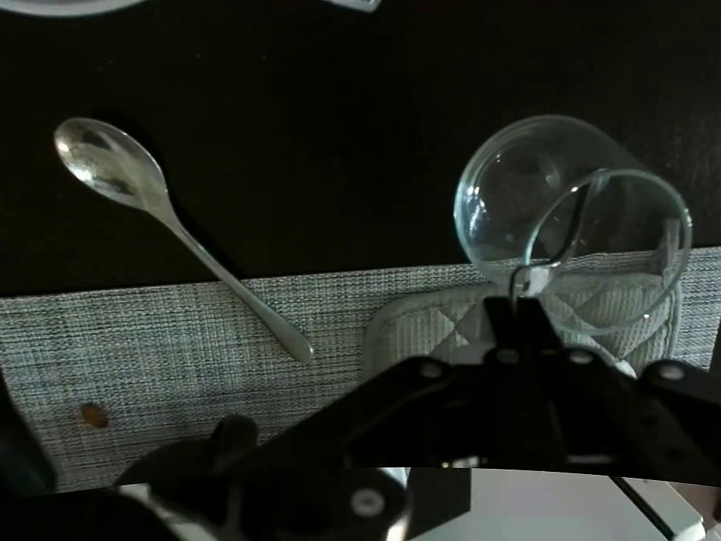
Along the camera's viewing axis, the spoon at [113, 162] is 277 millimeters out.
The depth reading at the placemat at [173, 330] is 325 millimeters.
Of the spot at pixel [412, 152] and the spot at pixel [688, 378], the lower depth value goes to the spot at pixel [688, 378].
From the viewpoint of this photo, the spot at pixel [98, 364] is 329 millimeters away.
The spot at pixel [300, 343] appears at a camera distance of 331 millimeters.
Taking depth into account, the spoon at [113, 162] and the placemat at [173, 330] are 99 millimeters apart.
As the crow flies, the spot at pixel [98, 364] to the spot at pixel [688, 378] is 310 millimeters.
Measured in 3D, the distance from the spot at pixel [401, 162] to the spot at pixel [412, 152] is 8 millimeters.
